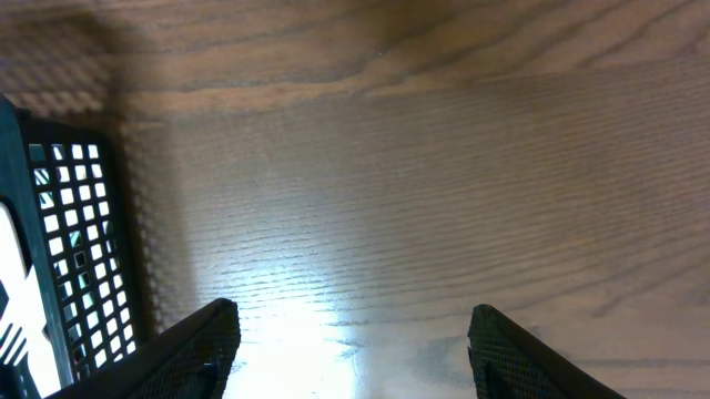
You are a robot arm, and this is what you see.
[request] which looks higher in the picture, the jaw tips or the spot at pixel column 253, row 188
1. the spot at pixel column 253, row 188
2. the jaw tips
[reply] 1
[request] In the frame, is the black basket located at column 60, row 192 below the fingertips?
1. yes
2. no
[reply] 2
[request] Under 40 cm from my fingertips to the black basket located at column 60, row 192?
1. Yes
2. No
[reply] 1
